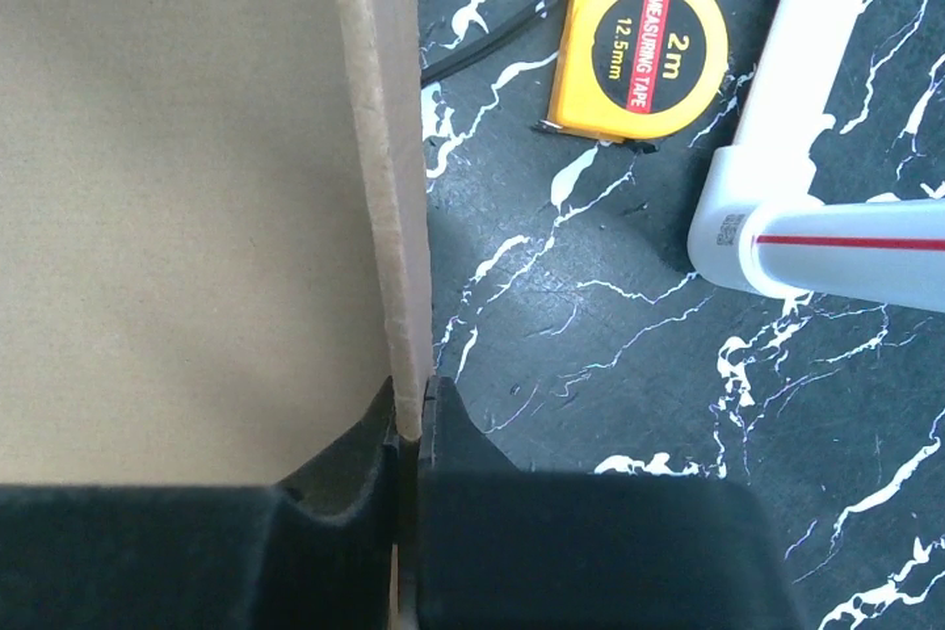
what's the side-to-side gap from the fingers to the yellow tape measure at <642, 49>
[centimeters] right: 7.5
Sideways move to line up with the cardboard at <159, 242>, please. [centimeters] left: 7.1
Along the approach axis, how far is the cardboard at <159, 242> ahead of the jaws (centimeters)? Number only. 3.4
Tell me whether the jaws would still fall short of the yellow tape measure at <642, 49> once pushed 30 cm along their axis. No.
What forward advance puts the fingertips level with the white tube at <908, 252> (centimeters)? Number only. 0.6
